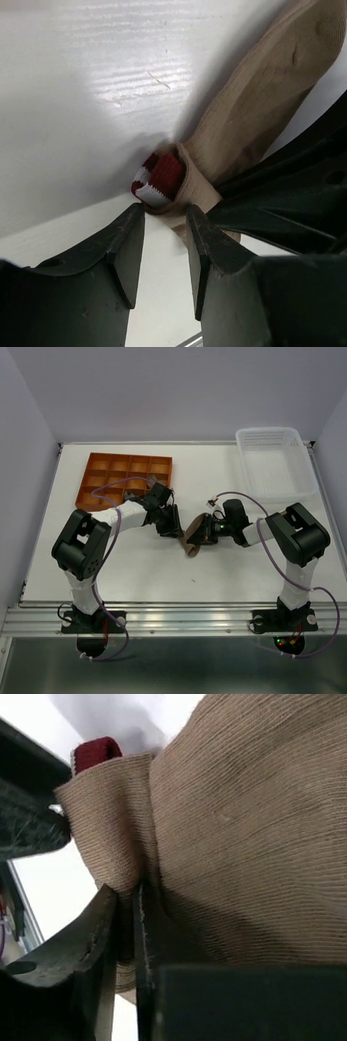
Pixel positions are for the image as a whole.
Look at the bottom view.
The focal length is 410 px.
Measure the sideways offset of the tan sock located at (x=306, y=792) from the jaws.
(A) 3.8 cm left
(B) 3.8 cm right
B
